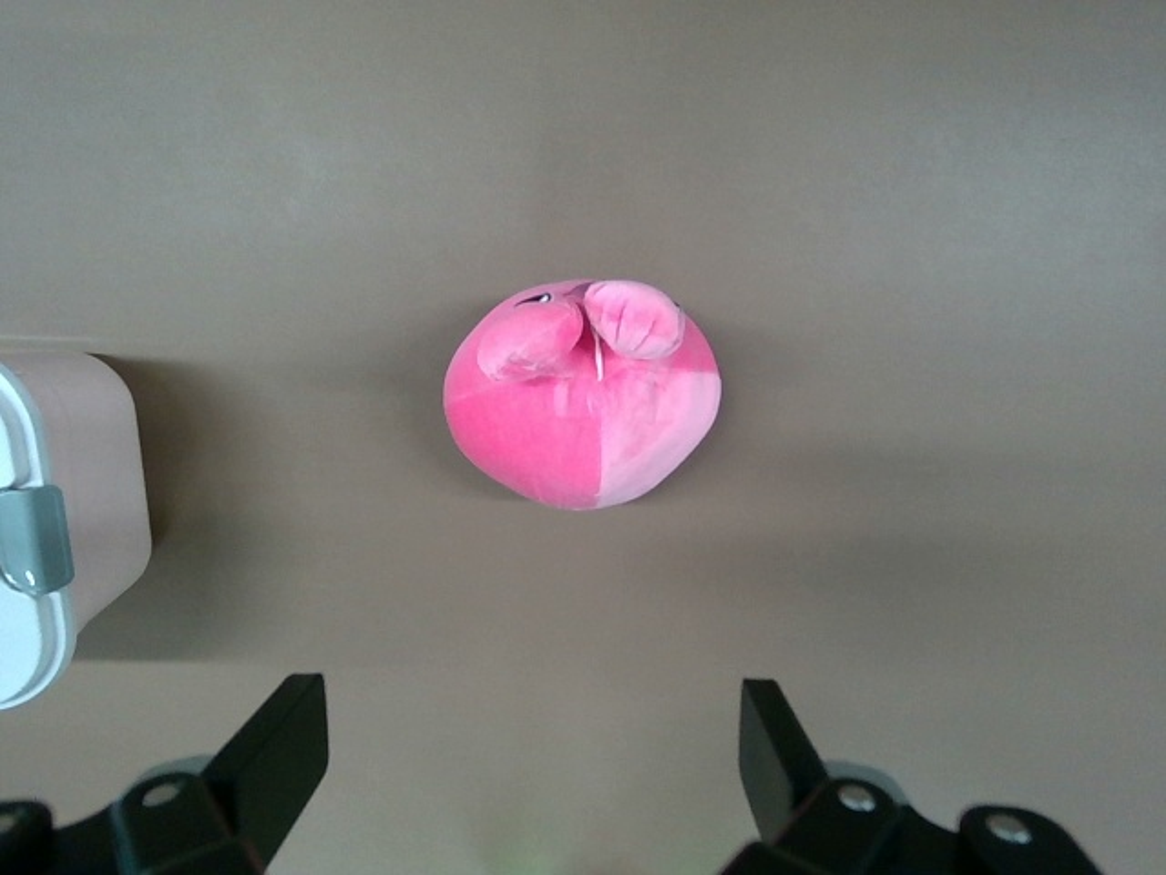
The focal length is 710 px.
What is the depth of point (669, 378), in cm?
41.9
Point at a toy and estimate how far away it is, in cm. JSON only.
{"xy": [585, 392], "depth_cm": 39.8}
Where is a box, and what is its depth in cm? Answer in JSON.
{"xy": [55, 527], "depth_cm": 40.4}
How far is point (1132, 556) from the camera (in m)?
0.581
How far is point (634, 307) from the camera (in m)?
0.353
